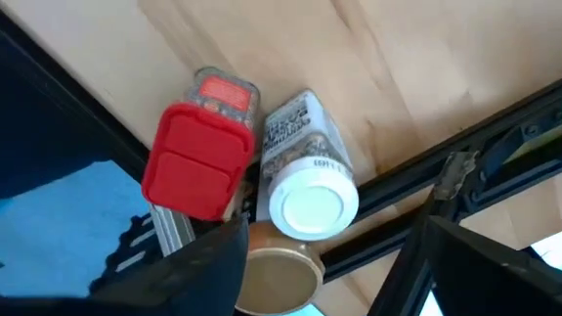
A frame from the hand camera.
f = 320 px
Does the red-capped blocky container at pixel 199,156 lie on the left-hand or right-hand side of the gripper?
Left
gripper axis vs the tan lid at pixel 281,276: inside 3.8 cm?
Nope
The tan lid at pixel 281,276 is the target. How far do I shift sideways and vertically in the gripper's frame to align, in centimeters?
Left: 3.0 cm, down: 6.8 cm
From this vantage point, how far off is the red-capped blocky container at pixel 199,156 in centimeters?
17.7 cm
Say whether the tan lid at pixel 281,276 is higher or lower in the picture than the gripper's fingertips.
Lower
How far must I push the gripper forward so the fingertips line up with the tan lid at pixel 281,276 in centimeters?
6.4 cm
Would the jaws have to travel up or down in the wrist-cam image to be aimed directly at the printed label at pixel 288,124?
Up
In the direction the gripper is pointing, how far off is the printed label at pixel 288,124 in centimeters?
10.7 cm
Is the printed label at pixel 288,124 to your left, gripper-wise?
Yep
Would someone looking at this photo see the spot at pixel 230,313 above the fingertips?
Nope
